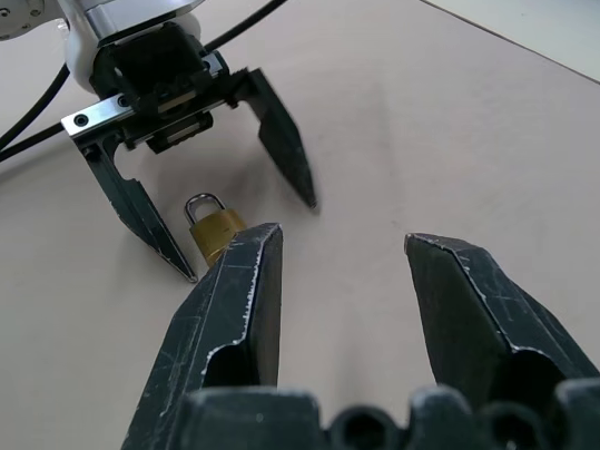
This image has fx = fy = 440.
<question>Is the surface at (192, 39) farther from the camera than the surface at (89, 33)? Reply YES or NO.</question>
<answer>YES.</answer>
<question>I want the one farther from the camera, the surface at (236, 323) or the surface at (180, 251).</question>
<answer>Probably the surface at (180, 251).</answer>
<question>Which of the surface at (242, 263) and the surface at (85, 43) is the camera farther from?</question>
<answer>That would be the surface at (85, 43).</answer>
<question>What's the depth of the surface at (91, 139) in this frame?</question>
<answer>19.6 centimeters, roughly.</answer>
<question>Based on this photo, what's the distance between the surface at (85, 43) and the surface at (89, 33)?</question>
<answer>Estimated: 1.0 centimeters.</answer>
